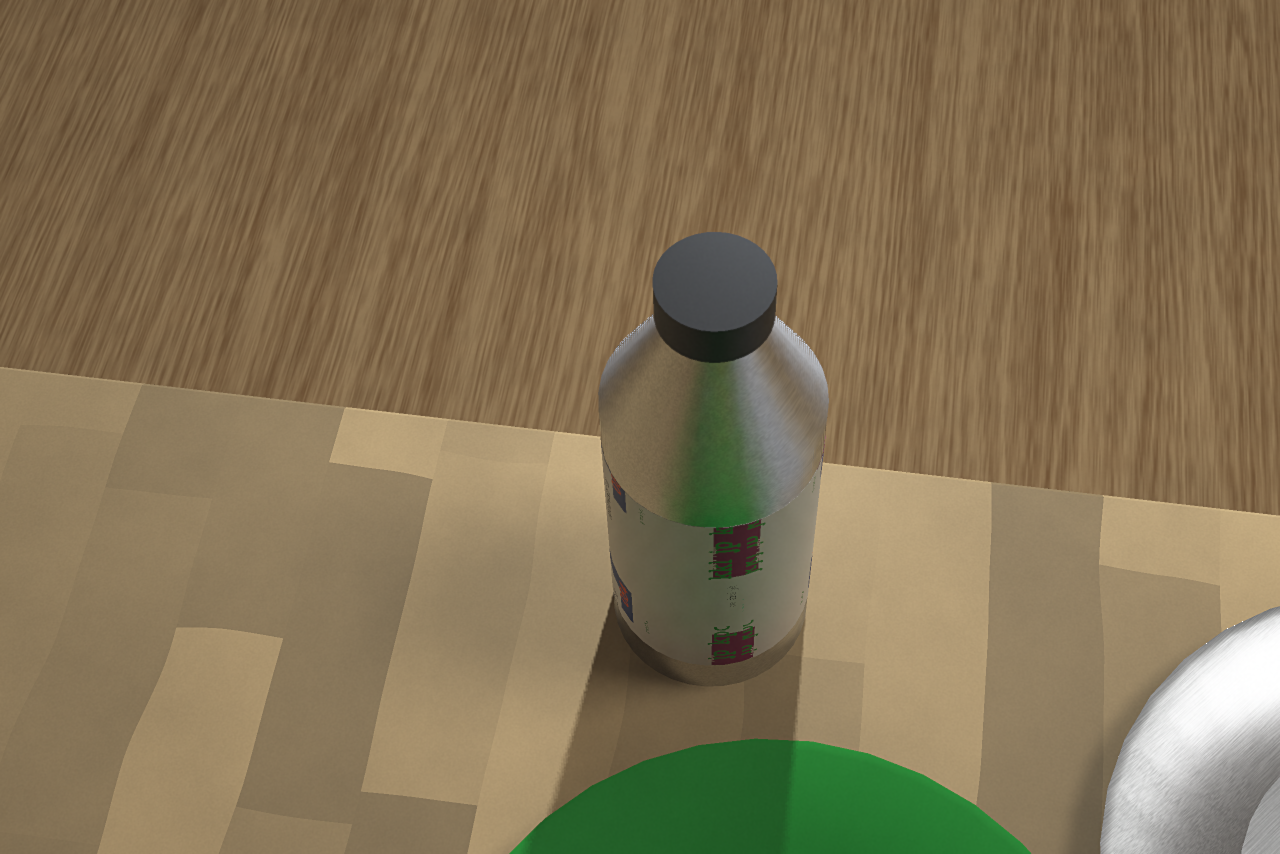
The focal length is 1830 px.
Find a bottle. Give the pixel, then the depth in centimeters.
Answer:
(712, 467), 46.0 centimeters

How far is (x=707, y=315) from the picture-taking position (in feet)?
1.421

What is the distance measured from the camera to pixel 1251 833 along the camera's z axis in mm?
526

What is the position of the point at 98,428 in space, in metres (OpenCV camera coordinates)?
(-0.183, 0.001, 0.618)

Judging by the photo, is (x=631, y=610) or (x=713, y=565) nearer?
(x=713, y=565)

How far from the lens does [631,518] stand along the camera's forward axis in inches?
19.42

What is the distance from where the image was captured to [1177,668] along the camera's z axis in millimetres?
542

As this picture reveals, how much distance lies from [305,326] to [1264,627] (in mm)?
1259

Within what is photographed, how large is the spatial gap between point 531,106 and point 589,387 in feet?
1.141

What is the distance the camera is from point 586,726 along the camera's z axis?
0.554 metres

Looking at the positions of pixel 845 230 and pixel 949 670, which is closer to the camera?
pixel 949 670

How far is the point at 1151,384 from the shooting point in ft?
5.370

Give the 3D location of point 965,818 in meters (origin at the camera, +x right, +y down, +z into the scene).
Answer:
(0.091, 0.110, 0.513)

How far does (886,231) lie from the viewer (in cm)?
173.9

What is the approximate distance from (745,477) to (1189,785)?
17.2cm

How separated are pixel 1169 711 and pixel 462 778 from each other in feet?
0.687

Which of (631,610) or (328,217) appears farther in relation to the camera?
(328,217)

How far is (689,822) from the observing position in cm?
52.2
